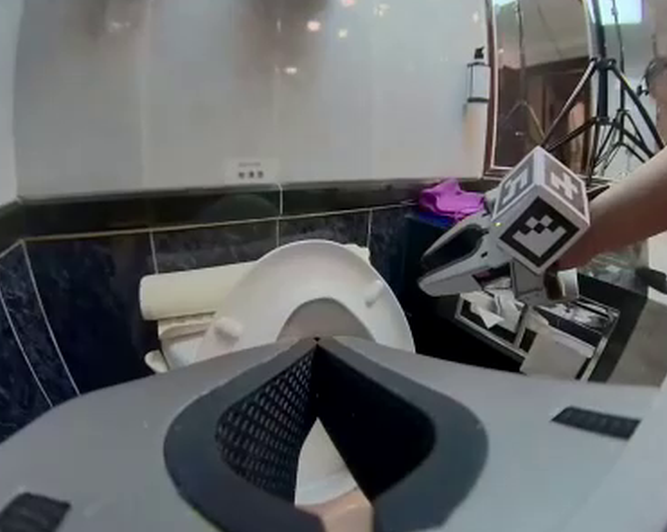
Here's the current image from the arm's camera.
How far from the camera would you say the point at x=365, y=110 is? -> 51.3 centimetres
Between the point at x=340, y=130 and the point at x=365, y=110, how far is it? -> 7.9 centimetres
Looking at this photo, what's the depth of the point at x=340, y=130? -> 50.3 centimetres
